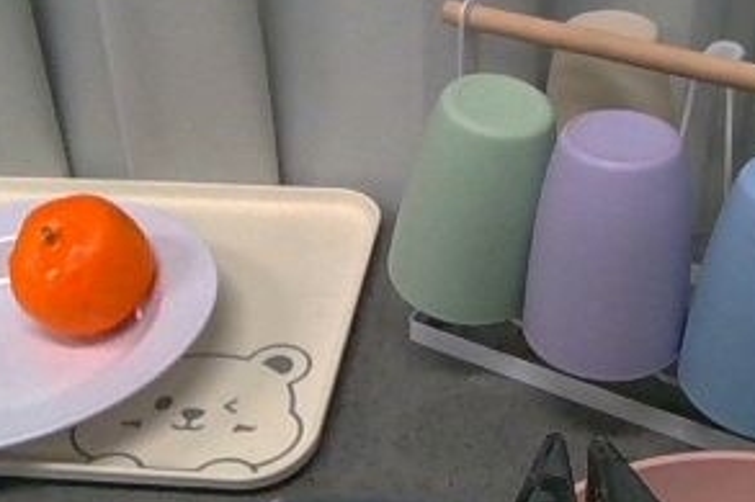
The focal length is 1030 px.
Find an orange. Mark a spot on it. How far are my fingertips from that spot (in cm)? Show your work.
Where the fingertips would meet: pixel (545, 461), depth ≈ 10.0 cm
Orange: pixel (83, 258), depth ≈ 53.8 cm
Forward = object depth - fingertip depth = 53.8 - 10.0 = 43.8 cm
Right of the fingertips ≈ -20.8 cm
Down from the fingertips ≈ -0.8 cm
Distance = sqrt(forward^2 + right^2 + down^2) = sqrt(43.8^2 + (-20.8)^2 + (-0.8)^2) = 48.5 cm
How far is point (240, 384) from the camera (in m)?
0.544
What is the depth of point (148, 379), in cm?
49.2
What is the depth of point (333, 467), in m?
0.496
